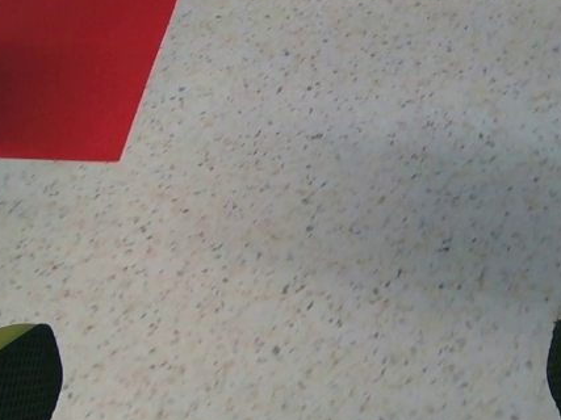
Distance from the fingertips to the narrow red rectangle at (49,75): 38 centimeters.
